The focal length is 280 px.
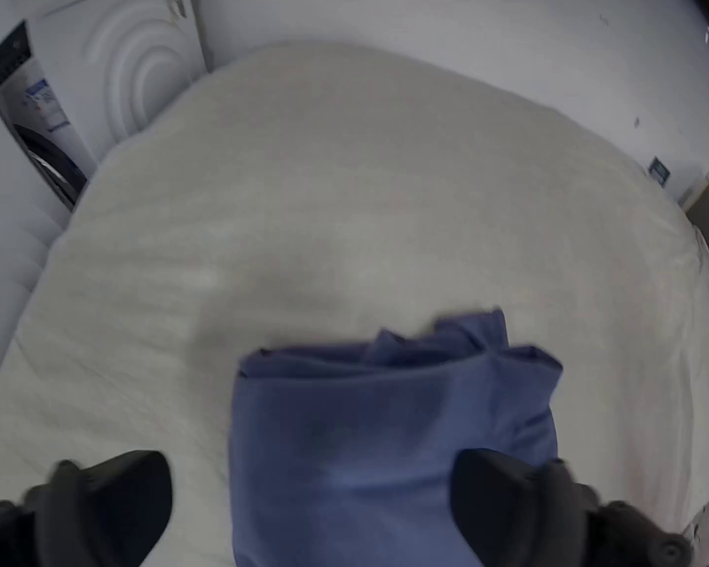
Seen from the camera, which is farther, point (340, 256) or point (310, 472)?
point (340, 256)

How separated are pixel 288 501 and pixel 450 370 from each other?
0.16 m

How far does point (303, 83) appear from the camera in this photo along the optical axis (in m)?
0.46

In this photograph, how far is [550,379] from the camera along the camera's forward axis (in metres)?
0.21

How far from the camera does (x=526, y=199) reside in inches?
13.82

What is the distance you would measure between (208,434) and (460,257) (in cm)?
28.2

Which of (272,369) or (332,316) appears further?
(332,316)

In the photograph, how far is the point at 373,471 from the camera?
0.553ft

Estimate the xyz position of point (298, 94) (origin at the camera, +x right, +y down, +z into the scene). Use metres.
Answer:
(-0.084, -0.338, 0.422)

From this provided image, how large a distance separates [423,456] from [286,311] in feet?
0.52

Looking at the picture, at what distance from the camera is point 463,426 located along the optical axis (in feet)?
0.63

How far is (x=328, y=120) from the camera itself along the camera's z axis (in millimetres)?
376

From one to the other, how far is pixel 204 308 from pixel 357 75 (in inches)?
22.78

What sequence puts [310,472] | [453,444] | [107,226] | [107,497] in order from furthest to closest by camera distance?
1. [107,226]
2. [453,444]
3. [310,472]
4. [107,497]

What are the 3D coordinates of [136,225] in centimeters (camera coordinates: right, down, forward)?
(-23.8, -7.4, 24.4)

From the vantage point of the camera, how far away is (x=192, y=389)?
0.19 meters

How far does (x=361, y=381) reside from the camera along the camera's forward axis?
7.74 inches

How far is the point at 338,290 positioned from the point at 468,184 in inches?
9.22

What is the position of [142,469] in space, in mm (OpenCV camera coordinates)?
(-58, 51, 50)

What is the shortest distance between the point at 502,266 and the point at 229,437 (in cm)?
30.8

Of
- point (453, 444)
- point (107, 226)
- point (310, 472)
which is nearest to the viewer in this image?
point (310, 472)

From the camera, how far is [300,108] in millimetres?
392

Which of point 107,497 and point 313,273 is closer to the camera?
point 107,497
